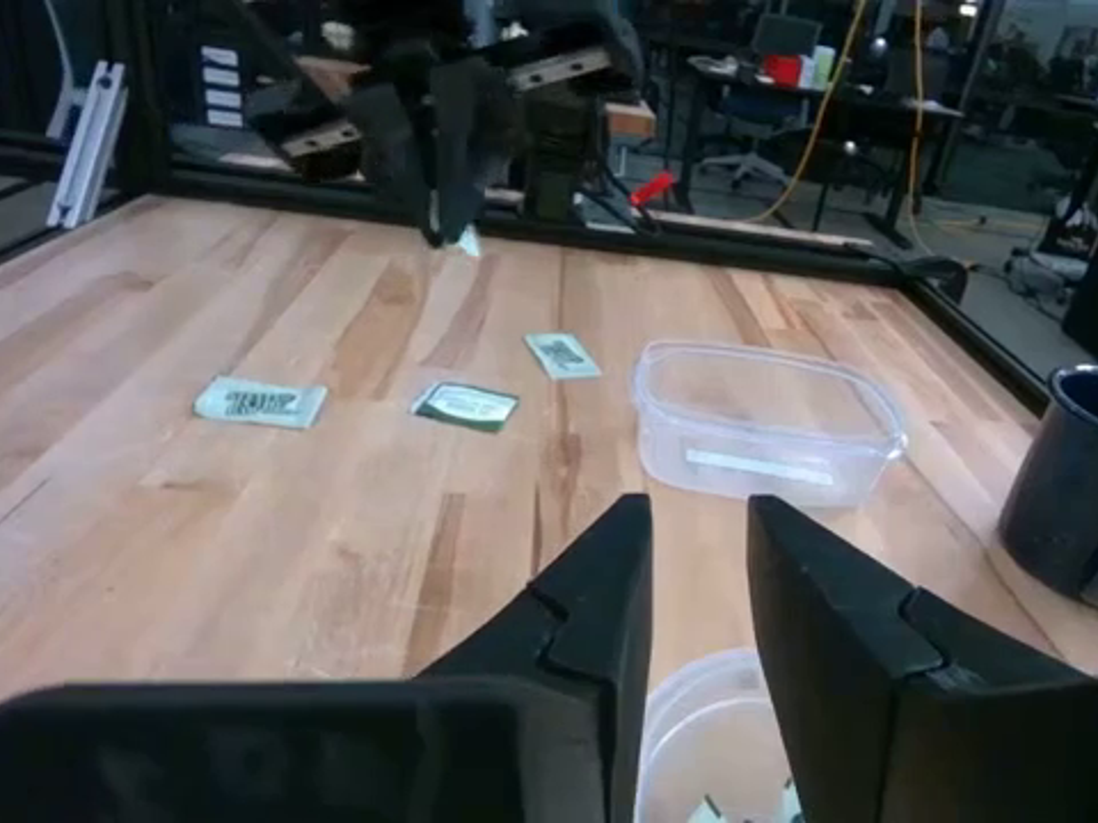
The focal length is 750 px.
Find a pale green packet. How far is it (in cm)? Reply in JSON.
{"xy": [234, 401], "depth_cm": 39.5}
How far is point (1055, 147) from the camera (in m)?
4.172
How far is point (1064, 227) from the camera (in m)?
3.762
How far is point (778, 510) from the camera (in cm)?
9.9
